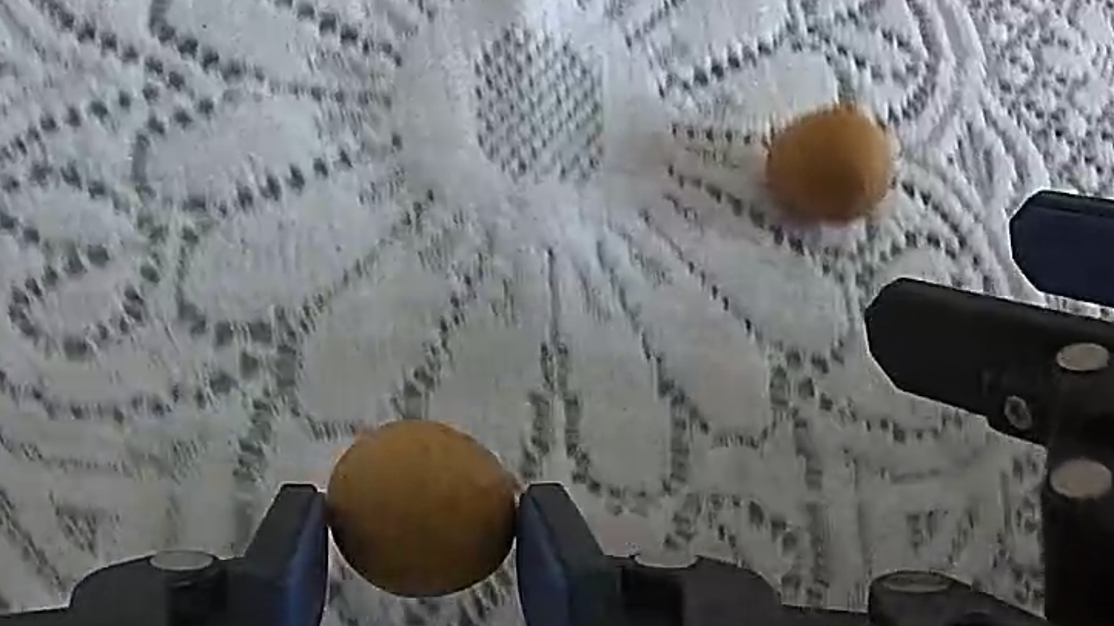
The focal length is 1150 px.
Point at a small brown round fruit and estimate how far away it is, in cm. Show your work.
Location: (415, 494)
Endpoints: (422, 421), (422, 595)
Span in pixels = 595 − 421 = 174 px
Real span ≈ 2.4 cm
Depth = focal length × real span ÷ span in pixels = 1150 × 2.4 ÷ 174 = 15.9 cm
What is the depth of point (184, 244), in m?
0.200
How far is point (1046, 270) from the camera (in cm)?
18.1
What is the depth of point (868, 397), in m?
0.218
